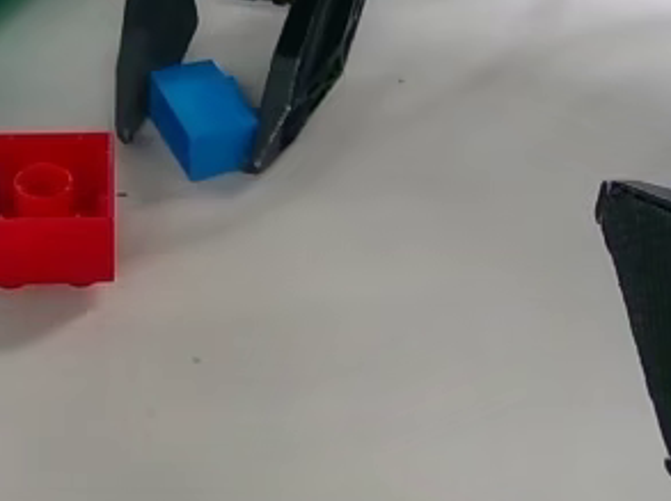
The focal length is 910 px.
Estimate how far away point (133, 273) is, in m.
0.21
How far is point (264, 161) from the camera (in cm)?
23.4
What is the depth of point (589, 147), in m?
0.26
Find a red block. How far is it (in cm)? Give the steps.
Location: (53, 218)
Opposite edges: (44, 133), (44, 284)
Span in the image = 284 − 133 = 151 px
Physical span ≈ 3.3 cm
Depth = focal length × physical span / span in the image = 910 × 3.3 / 151 = 19.9 cm
